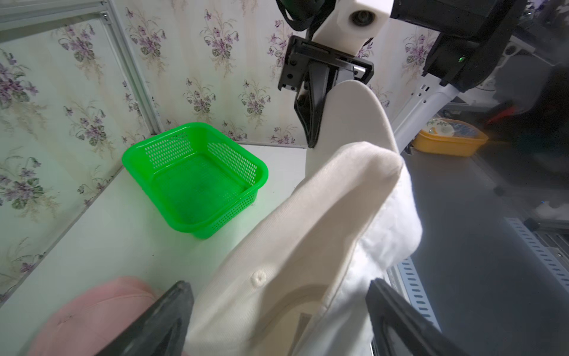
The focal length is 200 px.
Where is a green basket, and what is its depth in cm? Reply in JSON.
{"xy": [200, 177], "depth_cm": 63.7}
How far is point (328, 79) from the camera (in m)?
0.210
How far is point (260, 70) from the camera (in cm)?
70.1
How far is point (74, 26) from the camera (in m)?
0.523
